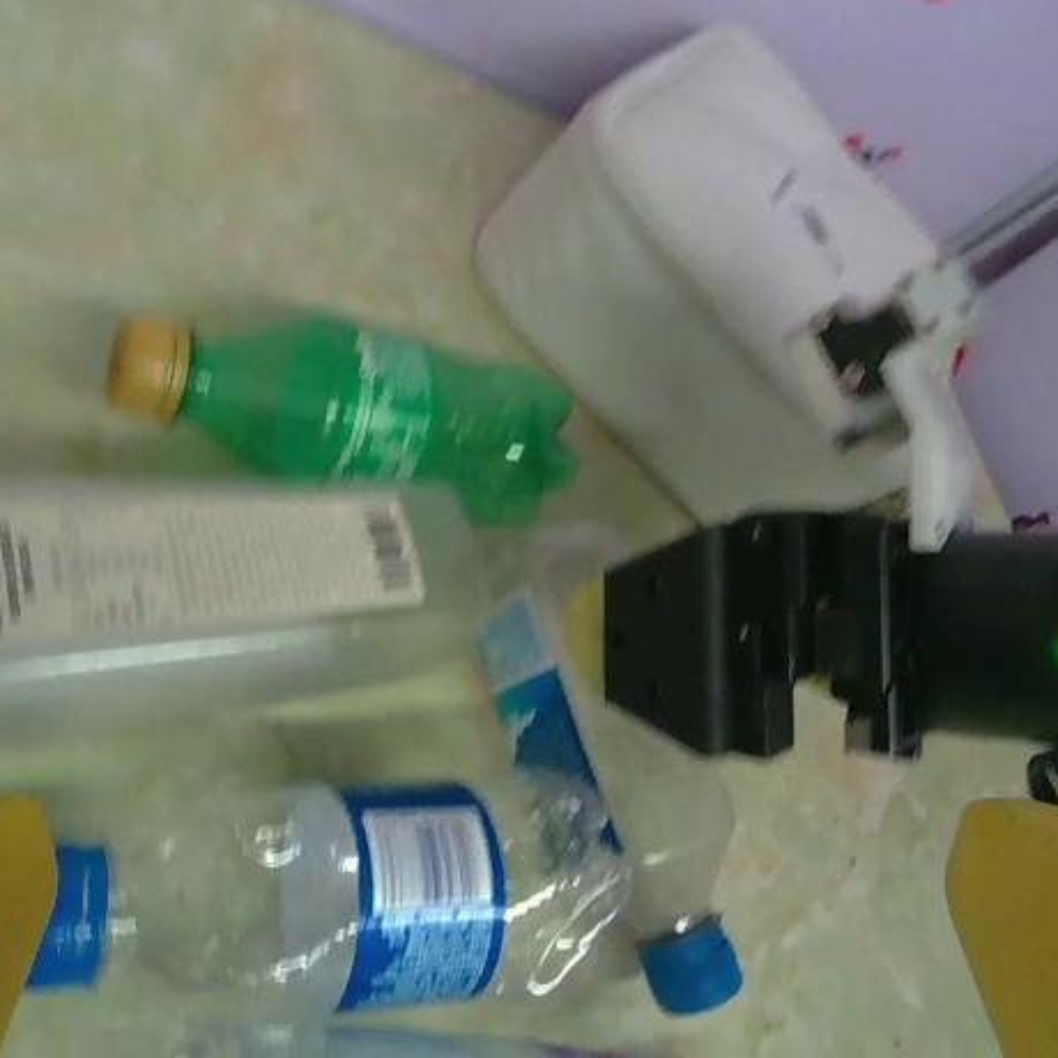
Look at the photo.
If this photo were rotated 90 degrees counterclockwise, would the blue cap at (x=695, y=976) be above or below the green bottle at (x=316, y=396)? above
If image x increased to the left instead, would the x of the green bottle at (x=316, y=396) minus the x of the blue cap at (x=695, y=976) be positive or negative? positive
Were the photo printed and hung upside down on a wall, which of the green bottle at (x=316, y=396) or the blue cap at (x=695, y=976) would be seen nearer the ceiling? the blue cap
